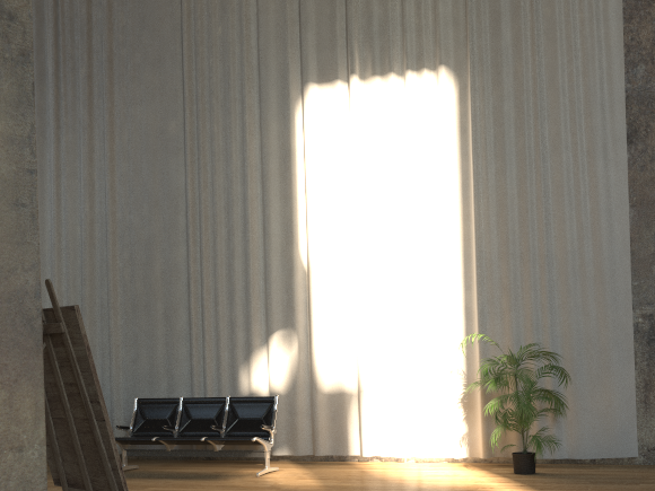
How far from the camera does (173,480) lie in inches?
401

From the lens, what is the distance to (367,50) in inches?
462

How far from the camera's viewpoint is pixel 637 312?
10.6 m

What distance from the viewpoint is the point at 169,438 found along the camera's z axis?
10.6 meters

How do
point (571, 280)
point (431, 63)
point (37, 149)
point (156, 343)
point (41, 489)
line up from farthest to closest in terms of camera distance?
point (37, 149), point (156, 343), point (431, 63), point (571, 280), point (41, 489)

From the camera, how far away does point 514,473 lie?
392 inches

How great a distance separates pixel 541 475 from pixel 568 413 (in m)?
1.08

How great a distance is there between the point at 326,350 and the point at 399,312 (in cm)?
99

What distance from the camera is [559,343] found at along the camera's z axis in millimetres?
10692

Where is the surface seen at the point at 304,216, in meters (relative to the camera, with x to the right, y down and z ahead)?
(-0.28, -0.34, 11.86)

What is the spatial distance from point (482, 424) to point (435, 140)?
10.6 ft

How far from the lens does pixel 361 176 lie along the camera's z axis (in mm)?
11584

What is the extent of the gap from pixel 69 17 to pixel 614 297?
7693mm

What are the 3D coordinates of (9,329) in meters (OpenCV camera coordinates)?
(-1.34, 0.35, 4.15)

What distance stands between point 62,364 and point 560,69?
25.0 feet

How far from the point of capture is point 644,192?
10.7m

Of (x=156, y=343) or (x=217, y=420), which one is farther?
(x=156, y=343)

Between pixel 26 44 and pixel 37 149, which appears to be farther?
pixel 37 149

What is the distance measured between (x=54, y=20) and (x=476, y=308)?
6.67 meters

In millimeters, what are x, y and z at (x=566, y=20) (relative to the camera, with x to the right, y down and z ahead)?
(2539, -2364, 10988)

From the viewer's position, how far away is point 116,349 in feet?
40.9

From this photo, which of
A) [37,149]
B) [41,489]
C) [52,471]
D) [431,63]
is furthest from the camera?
[37,149]

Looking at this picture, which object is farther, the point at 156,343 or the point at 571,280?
the point at 156,343
